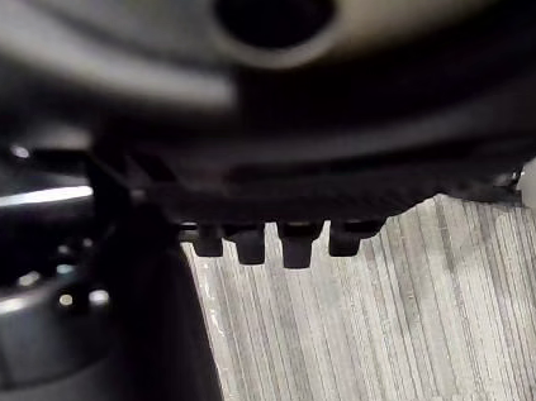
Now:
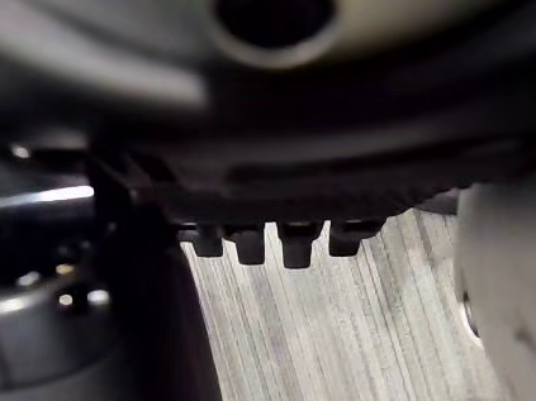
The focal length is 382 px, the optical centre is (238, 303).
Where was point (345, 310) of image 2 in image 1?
[357, 293]
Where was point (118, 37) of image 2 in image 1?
on the gripper
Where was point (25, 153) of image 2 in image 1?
on the gripper
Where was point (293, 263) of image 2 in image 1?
on the gripper
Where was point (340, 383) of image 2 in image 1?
[347, 367]
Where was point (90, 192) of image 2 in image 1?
on the gripper
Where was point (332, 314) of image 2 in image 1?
[344, 297]
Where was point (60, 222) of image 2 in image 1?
on the gripper
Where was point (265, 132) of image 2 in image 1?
on the gripper
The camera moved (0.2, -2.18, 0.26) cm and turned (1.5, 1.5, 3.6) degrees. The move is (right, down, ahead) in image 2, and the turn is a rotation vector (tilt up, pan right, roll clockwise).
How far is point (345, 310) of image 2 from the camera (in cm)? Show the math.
In image 1: (357, 293)
Lens distortion: small
Without the rotation = (357, 293) rotated by (-1.5, -1.5, -3.6) degrees = (346, 296)
Disparity in y = 296 - 310 = -14 px
Pixels from centre = 296 - 303 = -7 px
Depth = (focal length * move down - pixels from centre * move ahead) / disparity = (382 * (-2.18) - (-7) * 0.26) / (-14) = (-832.76 - (-1.82)) / (-14) = -830.94 / (-14) = 59.4 cm
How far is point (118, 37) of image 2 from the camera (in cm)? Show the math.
In image 1: it moves with the camera, so can't triangulate
Depth: about 4.1 cm
